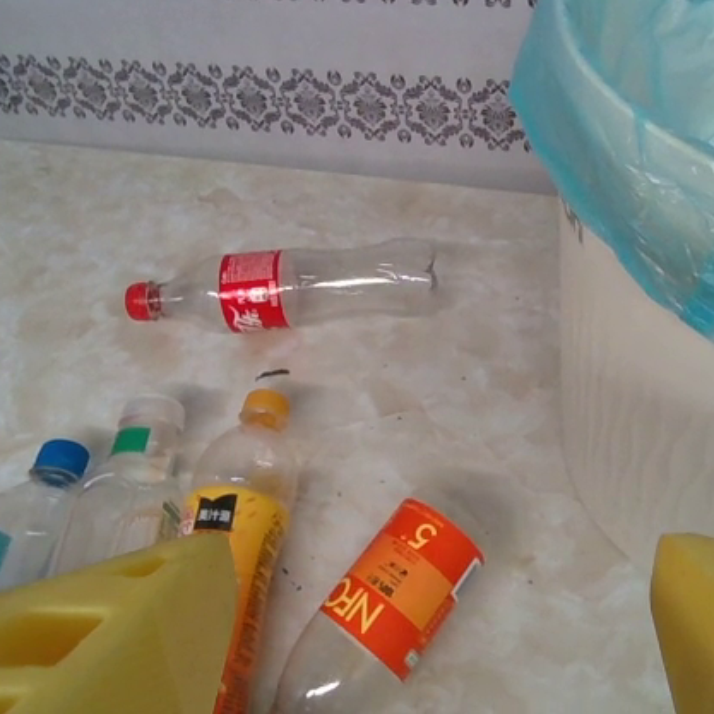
- Given the red-label bottle at [286, 283] and the yellow-cap juice bottle at [243, 528], which one is farther from the end-effector's fingertips?
- The red-label bottle.
- which way does the orange-label bottle at [389, 596] need to move to get to the yellow-cap juice bottle at [243, 528]? left or right?
- Left.
- Which is it in the photo: is the blue-cap bottle at [12, 519] to the left or to the right of the yellow-cap juice bottle at [243, 528]?
- Left.
